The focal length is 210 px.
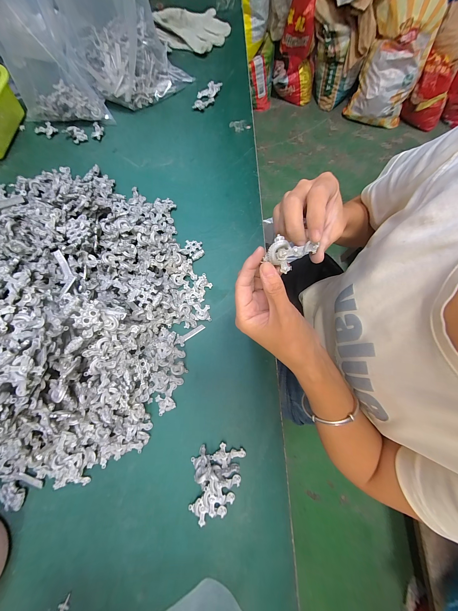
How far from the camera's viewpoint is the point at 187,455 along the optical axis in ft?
1.054

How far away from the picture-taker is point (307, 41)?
120.5cm

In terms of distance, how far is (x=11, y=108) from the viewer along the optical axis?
1.529 feet

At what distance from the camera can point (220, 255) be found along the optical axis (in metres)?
0.394

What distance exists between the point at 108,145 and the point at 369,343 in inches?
24.61

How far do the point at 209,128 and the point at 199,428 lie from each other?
0.600 meters

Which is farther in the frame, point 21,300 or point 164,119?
point 164,119

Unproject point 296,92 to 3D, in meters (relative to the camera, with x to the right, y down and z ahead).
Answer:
(0.460, -1.456, 1.426)

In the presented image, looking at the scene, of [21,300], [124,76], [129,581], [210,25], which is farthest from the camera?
[210,25]

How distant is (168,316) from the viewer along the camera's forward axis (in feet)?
1.153

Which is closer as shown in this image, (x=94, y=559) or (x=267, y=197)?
(x=94, y=559)

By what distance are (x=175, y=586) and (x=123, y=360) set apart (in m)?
0.316

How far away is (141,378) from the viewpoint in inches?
12.46

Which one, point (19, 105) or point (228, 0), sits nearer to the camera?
point (19, 105)

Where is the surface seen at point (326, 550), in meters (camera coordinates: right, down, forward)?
(0.413, 1.038, 0.884)

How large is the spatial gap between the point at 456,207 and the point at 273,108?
6.027 feet

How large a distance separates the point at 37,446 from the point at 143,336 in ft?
0.683

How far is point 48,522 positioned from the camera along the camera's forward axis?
0.307m

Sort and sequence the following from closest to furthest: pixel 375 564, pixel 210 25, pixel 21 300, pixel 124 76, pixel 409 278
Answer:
pixel 409 278, pixel 21 300, pixel 124 76, pixel 210 25, pixel 375 564

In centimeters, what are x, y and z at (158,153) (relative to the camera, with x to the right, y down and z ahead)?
(-15.3, -33.1, 45.3)

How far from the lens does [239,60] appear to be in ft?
1.668

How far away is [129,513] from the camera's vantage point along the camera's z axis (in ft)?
1.008

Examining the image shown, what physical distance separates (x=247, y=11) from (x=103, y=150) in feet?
4.628
